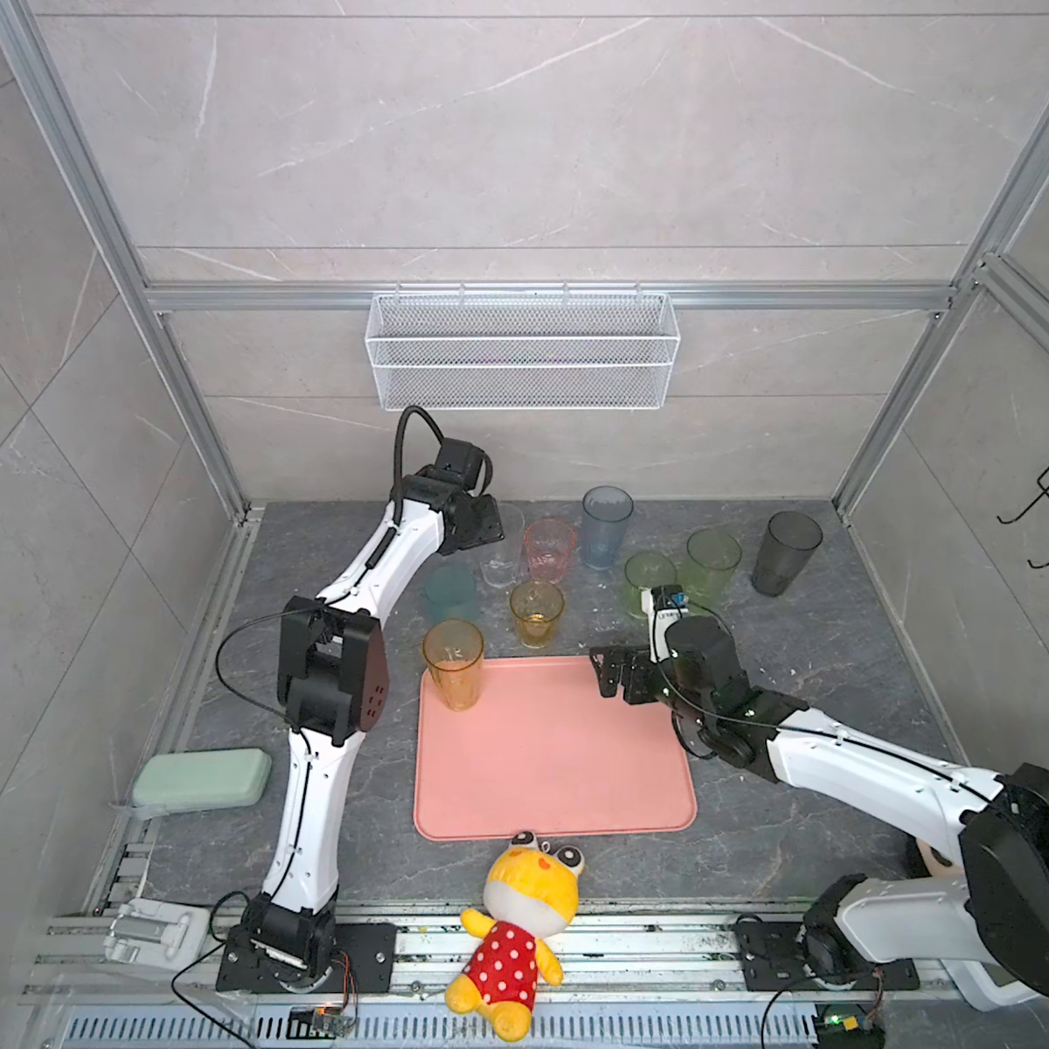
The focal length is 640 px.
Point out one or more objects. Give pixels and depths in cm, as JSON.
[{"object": "blue tall glass", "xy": [606, 515], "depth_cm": 103.4}, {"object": "pink plastic tray", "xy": [539, 739], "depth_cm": 92.7}, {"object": "clear glass", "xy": [498, 574], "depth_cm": 109.4}, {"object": "teal frosted cup", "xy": [443, 599], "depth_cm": 94.4}, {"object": "white digital scale", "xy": [973, 979], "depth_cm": 70.1}, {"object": "pink glass", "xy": [550, 545], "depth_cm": 110.9}]
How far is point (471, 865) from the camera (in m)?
0.820
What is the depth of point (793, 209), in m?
0.866
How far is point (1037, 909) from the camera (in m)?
0.413
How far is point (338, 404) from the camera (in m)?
1.097
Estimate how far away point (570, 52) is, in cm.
72.6
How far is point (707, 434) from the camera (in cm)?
115.6
